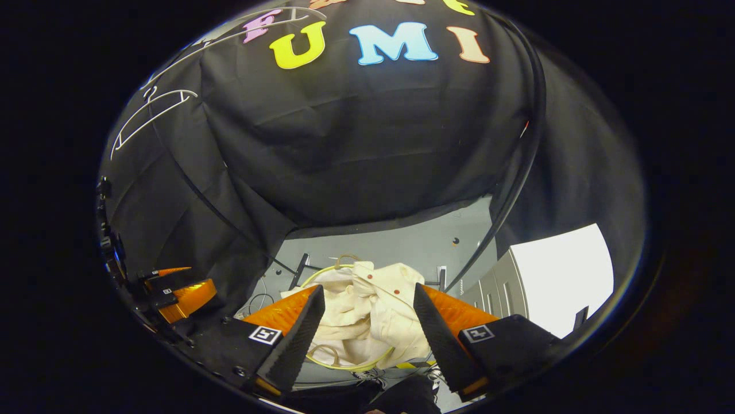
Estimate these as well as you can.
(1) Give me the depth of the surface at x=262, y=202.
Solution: 1.026 metres
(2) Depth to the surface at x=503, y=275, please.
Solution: 0.351 metres
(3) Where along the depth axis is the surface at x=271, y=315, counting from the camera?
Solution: 0.086 metres
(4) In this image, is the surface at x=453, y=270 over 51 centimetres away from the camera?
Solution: yes
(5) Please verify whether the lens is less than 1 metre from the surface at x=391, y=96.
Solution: yes
